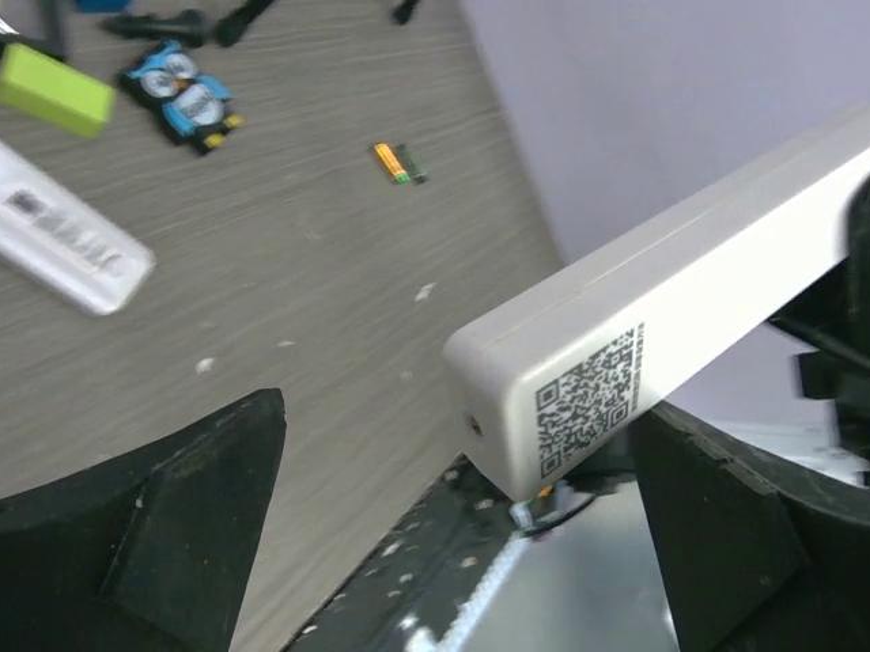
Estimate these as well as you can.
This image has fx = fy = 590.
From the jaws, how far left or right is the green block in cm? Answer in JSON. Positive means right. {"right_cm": -23.3}
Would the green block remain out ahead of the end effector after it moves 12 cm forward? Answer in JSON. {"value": true}
